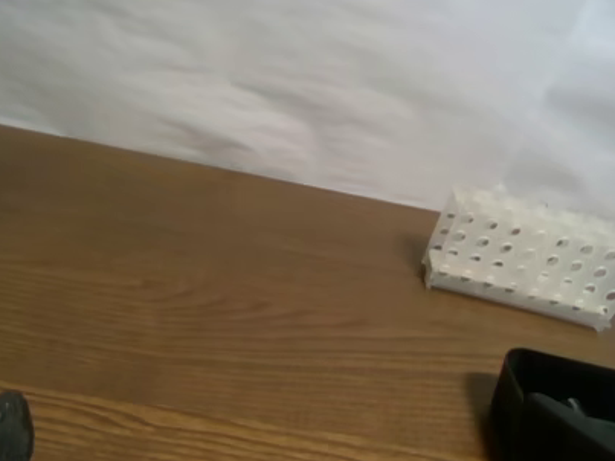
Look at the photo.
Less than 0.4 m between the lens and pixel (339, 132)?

No

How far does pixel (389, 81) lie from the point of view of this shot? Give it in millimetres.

586 mm

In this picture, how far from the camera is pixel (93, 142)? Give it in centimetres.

61.0 cm

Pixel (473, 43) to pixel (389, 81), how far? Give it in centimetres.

9.8 cm

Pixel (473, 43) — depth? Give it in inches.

22.4 in

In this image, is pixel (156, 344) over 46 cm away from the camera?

No

